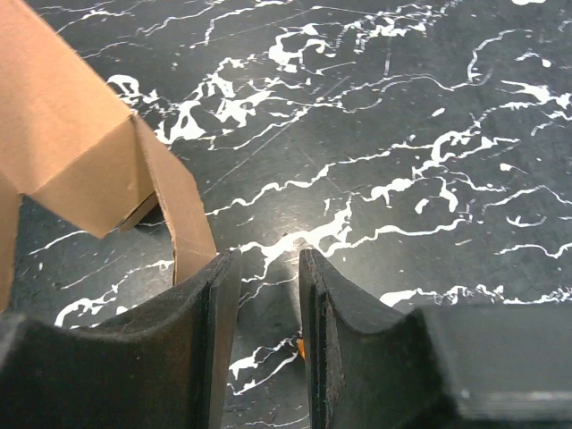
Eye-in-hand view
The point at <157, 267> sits 21.5 centimetres from the camera.
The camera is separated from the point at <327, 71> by 24.5 centimetres.
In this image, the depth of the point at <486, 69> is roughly 25.3 centimetres.
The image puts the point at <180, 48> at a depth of 24.1 centimetres.
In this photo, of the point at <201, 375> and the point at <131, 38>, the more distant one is the point at <131, 38>.
